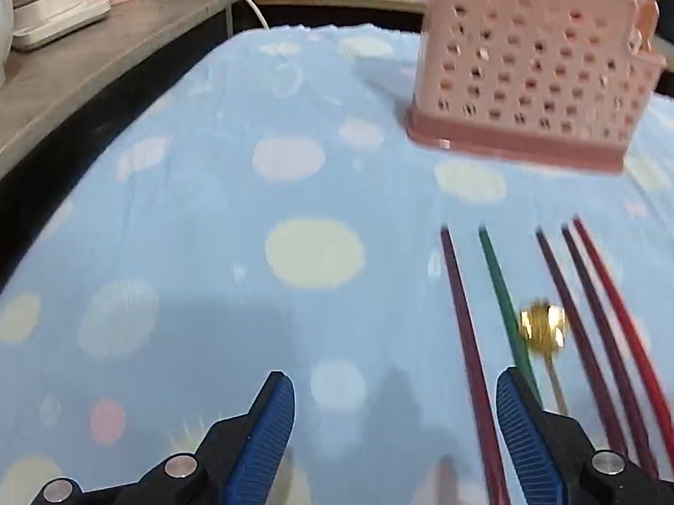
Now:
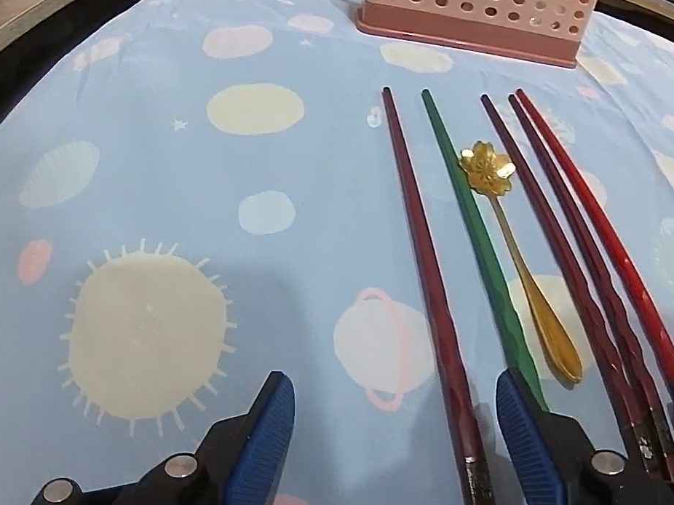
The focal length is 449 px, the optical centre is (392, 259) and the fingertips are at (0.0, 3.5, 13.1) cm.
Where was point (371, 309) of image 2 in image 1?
[439, 491]
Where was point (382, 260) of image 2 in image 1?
[447, 440]
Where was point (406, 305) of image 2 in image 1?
[469, 485]
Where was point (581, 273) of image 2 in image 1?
[624, 439]
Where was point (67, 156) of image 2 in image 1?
[124, 297]
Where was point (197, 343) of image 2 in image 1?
out of view
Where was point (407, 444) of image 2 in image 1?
out of view
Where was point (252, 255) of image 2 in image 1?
[326, 429]
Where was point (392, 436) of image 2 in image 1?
out of view
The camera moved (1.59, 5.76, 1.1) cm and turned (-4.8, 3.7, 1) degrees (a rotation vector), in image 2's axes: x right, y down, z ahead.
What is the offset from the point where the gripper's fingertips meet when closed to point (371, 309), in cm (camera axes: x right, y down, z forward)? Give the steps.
Match in image 1: (439, 491)
Lens distortion: too large to triangulate
Depth by eye ≈ 15.2 cm
Right of the camera = (x − centre x) × depth ÷ focal length = (371 − 392) × 15.2 ÷ 449 = -0.7 cm
Down from the camera = (y − centre y) × depth ÷ focal length = (309 − 259) × 15.2 ÷ 449 = 1.7 cm
From the fingertips = (right, down, depth) − fingertips = (-0.7, 1.7, 15.2) − (0.0, 3.5, 13.1) = (-0.7, -1.8, 2.1) cm
Is that point where the fingertips would close? no
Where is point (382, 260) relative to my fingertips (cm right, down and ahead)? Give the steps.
Match in image 1: (447, 440)
Lens distortion: too large to triangulate
Depth by eye ≈ 16.6 cm
Right of the camera = (x − centre x) × depth ÷ focal length = (382 − 392) × 16.6 ÷ 449 = -0.4 cm
Down from the camera = (y − centre y) × depth ÷ focal length = (260 − 259) × 16.6 ÷ 449 = 0.0 cm
From the fingertips = (right, down, depth) − fingertips = (-0.4, 0.0, 16.6) − (0.0, 3.5, 13.1) = (-0.4, -3.5, 3.5) cm
Is that point where the fingertips would close? no
